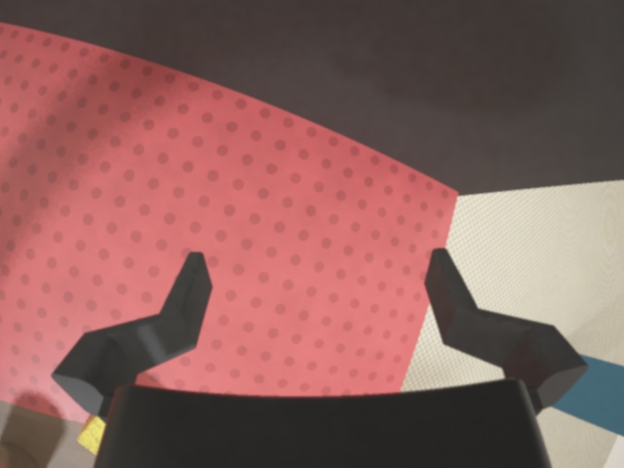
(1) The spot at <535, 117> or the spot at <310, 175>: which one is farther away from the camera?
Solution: spot at <310, 175>
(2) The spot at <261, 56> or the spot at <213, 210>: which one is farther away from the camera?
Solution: spot at <213, 210>
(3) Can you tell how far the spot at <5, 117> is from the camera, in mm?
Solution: 260
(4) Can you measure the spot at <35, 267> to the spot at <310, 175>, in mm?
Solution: 308
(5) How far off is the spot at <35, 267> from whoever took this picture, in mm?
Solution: 279
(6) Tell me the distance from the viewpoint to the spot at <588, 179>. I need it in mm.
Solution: 254
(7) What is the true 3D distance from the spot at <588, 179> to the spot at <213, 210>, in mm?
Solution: 365
